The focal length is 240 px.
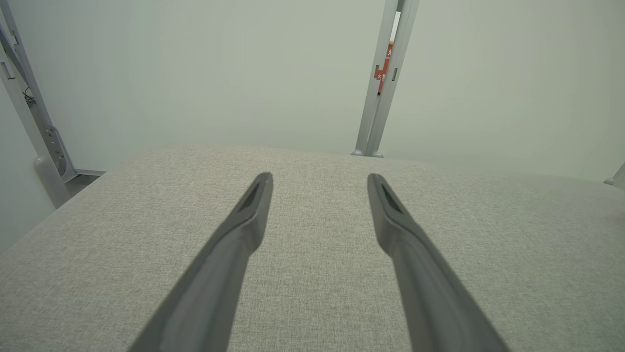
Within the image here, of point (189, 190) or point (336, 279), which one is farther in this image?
point (189, 190)

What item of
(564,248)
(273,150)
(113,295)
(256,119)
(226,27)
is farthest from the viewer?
(256,119)

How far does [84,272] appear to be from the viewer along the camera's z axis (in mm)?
206

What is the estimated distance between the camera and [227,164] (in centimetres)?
38.3

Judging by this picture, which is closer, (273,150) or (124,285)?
(124,285)

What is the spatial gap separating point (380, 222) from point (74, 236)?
12.70 inches

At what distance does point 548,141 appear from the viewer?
76.3 cm

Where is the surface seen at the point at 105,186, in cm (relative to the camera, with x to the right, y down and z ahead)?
(-29.1, 2.6, 32.5)

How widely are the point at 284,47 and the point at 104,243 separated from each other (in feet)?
1.894

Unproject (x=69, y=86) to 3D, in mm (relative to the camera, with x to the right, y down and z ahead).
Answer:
(-728, -242, 675)

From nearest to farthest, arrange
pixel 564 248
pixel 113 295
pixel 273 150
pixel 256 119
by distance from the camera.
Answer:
pixel 113 295
pixel 564 248
pixel 273 150
pixel 256 119

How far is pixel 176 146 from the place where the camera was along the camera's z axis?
1.447 feet

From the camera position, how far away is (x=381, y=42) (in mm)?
625

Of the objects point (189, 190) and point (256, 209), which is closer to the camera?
point (256, 209)

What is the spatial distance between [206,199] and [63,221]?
6.39 inches

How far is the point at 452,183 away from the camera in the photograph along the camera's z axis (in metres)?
0.397

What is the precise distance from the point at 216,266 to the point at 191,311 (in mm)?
12

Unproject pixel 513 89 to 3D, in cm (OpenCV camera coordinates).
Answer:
(59.1, -23.1, 68.1)

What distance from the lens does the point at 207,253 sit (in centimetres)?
6.8

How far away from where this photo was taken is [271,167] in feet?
1.258

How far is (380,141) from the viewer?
0.771 m

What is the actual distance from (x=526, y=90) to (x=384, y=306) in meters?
0.822
